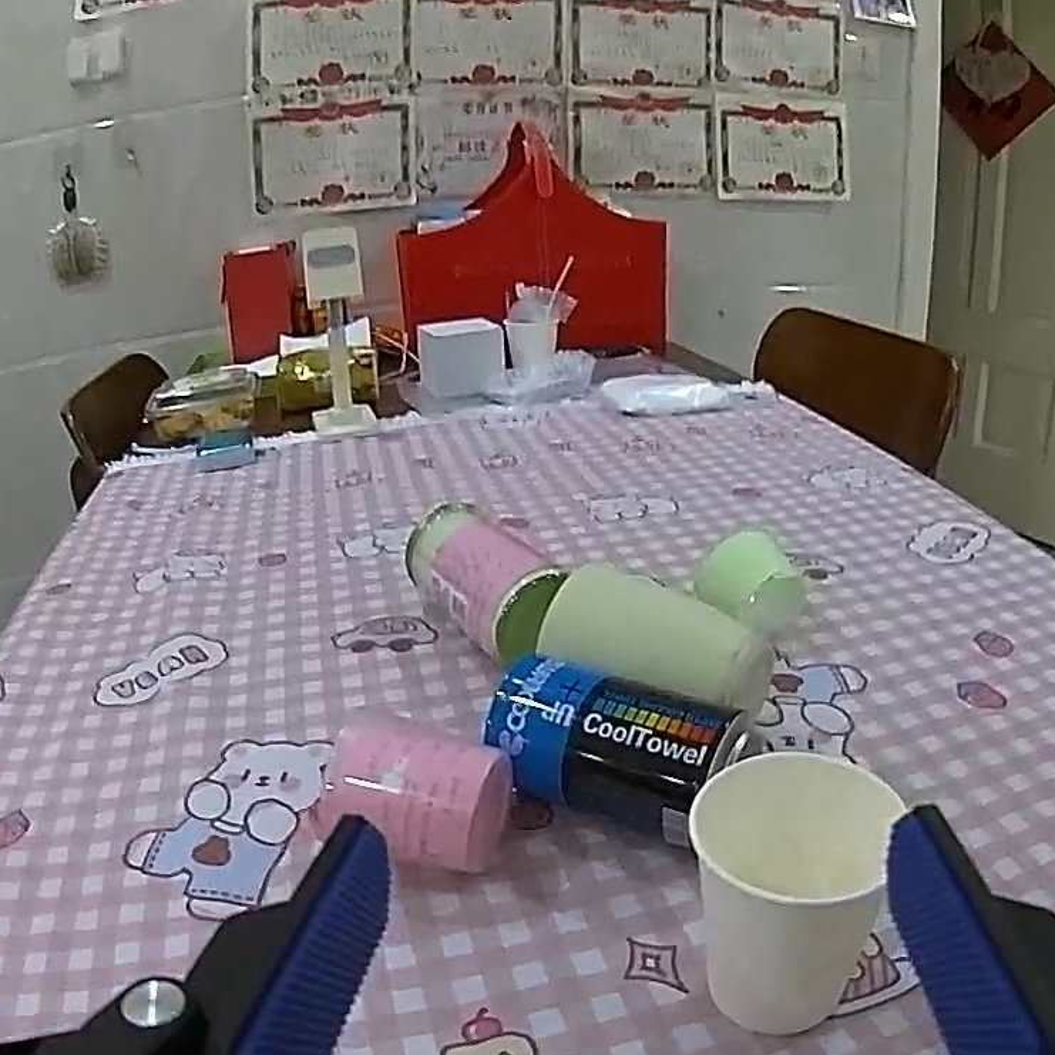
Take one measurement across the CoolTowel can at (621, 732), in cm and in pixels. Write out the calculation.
Physical span ≈ 5.9 cm
Opposite edges: (594, 813), (637, 685)
Span in pixels = √((637 − 594)² + (813 − 685)²) = 135 px
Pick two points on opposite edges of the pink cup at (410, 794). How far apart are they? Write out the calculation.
Physical span ≈ 7.9 cm
Opposite edges: (328, 770), (505, 823)
Span in pixels = √((505 − 328)² + (823 − 770)²) = 185 px
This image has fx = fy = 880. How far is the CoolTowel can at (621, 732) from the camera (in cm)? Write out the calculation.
Distance = focal length × physical span ÷ span in pixels = 880 × 5.9 ÷ 135 = 38.5 cm
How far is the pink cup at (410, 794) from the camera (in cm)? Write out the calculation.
Distance = focal length × physical span ÷ span in pixels = 880 × 7.9 ÷ 185 = 37.6 cm
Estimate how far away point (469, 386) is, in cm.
109.7
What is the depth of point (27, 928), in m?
0.308
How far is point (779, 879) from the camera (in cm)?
31.1
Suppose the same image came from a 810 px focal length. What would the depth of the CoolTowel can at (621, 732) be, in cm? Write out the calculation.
Distance = focal length × physical span ÷ span in pixels = 810 × 5.9 ÷ 135 = 35.4 cm
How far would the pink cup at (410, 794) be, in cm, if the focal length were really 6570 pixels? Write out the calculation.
Distance = focal length × physical span ÷ span in pixels = 6570 × 7.9 ÷ 185 = 280.6 cm
